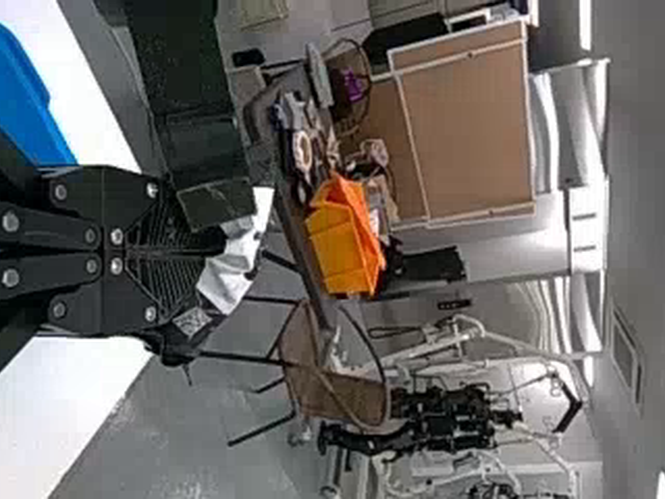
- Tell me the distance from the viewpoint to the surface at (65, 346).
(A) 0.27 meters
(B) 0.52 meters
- (B) 0.52 meters
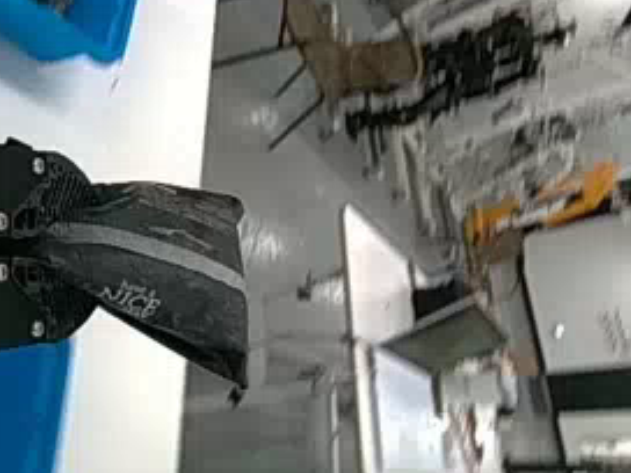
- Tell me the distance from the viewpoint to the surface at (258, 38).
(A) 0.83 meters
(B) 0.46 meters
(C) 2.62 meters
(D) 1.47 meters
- (C) 2.62 meters
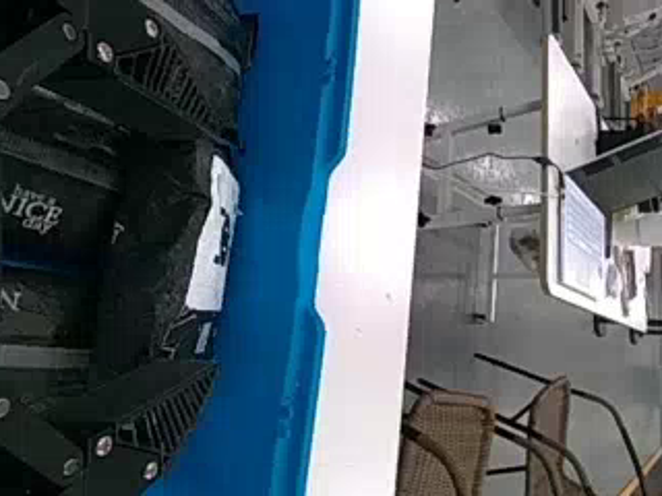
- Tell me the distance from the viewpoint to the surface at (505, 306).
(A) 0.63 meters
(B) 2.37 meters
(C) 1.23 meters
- (B) 2.37 meters
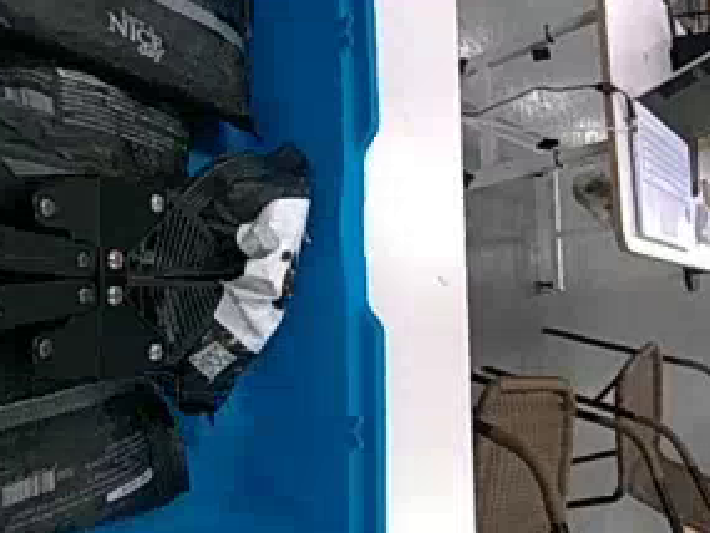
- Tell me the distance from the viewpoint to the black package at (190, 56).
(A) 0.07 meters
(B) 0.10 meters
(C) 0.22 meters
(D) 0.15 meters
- (C) 0.22 meters
